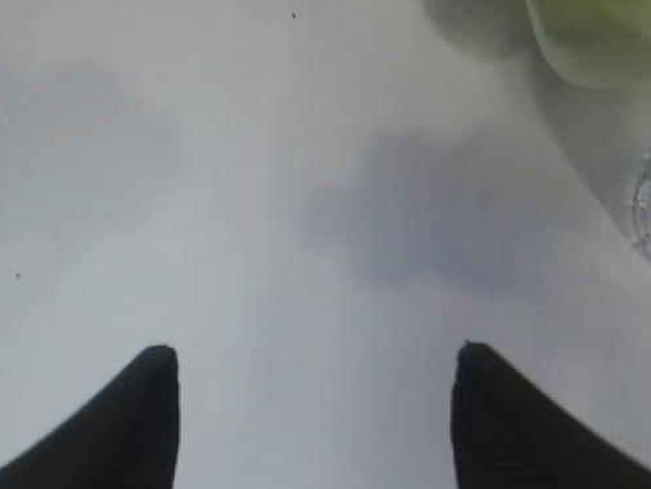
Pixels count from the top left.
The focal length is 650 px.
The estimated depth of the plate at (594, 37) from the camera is 11 inches.
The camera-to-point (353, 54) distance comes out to 10 inches.
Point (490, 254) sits 10 inches from the camera.
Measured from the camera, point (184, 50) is 10 inches away.
